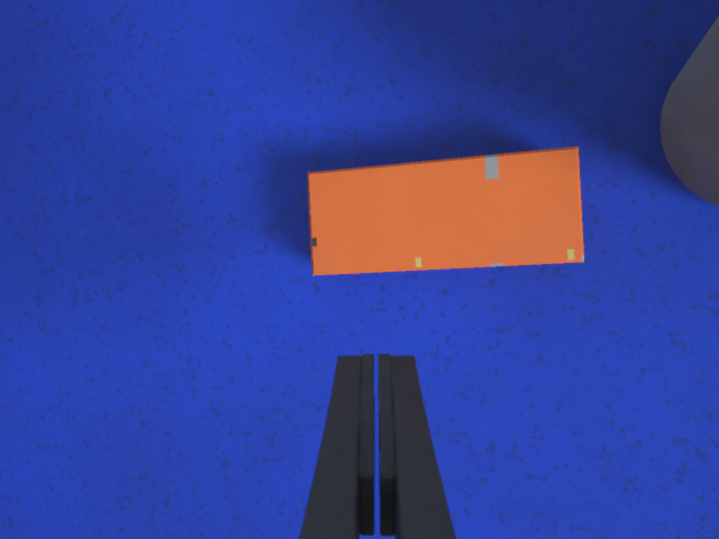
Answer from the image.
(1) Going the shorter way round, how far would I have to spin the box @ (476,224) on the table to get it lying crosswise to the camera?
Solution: 3 degrees.
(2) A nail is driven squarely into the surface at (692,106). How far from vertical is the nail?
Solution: 82 degrees.
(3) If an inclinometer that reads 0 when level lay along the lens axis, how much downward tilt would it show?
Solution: 78 degrees.
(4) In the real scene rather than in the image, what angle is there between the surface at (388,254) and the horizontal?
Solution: 0 degrees.
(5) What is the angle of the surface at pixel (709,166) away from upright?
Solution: 8 degrees.
